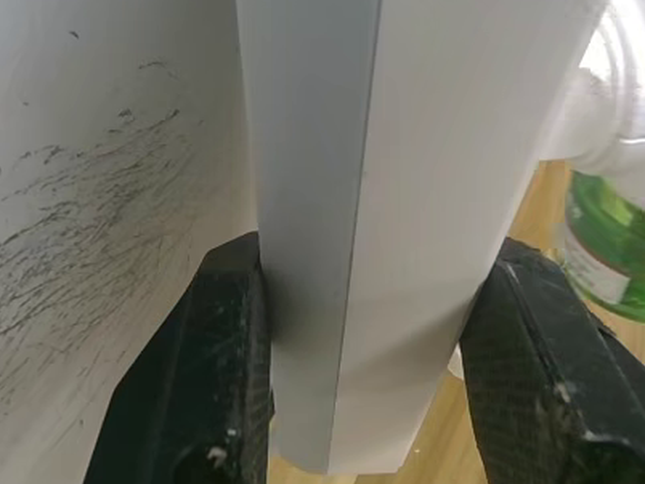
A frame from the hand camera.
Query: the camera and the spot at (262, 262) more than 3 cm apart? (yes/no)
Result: yes
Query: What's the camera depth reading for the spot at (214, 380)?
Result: 6.5 cm
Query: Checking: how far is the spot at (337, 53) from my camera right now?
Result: 5.5 cm
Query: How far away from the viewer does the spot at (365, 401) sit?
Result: 10.0 cm
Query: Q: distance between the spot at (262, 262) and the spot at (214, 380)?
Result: 1.8 cm
